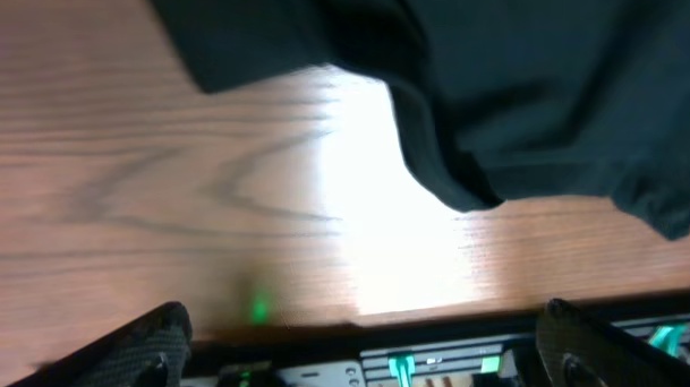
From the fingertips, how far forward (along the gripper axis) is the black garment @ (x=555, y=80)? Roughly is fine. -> 0.14 metres
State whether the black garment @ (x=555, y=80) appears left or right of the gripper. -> right
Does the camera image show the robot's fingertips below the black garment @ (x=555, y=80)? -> yes
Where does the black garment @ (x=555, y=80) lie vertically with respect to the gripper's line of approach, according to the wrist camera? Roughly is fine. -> up 0.04 metres
